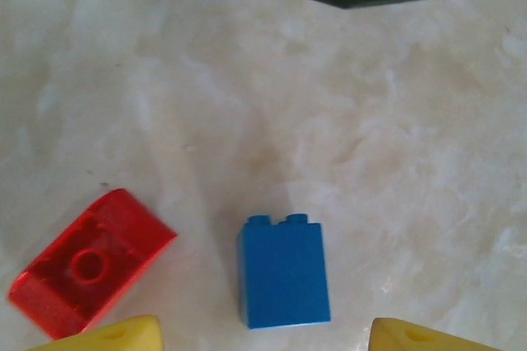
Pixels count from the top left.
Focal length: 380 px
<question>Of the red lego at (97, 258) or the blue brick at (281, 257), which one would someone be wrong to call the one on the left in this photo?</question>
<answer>the blue brick</answer>
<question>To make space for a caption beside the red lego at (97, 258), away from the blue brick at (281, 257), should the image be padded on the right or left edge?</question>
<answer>left</answer>
